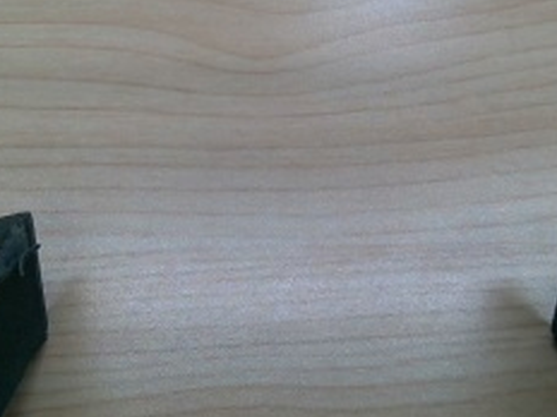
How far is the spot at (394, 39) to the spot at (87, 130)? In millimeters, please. 76 mm.
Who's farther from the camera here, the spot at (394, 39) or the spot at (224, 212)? The spot at (394, 39).
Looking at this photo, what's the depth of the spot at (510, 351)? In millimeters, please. 96 mm.
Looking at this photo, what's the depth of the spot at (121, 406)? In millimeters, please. 89 mm.
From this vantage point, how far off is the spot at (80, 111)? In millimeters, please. 116 mm.
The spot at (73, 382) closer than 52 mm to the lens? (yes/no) No.
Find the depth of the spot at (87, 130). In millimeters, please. 114 mm.
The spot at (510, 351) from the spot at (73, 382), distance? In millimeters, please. 79 mm.
